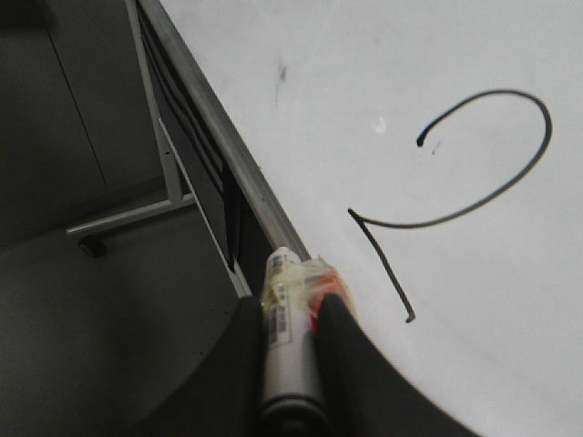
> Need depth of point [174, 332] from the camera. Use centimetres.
120.1
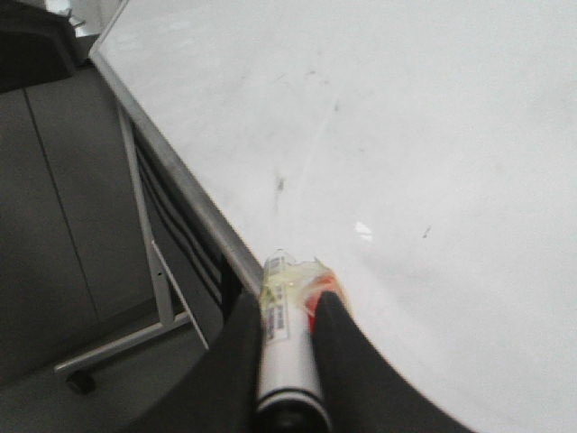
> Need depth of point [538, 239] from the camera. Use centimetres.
22.9
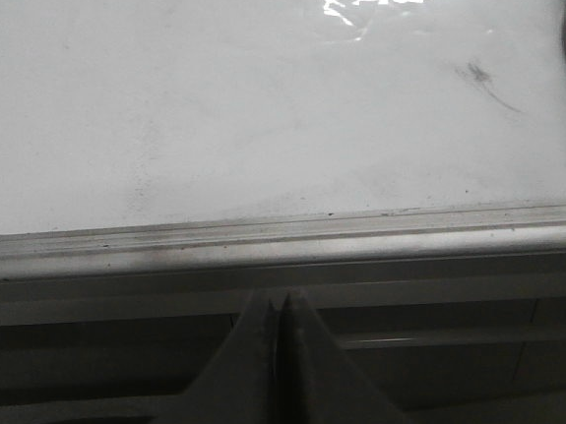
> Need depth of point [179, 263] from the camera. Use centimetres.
20.2
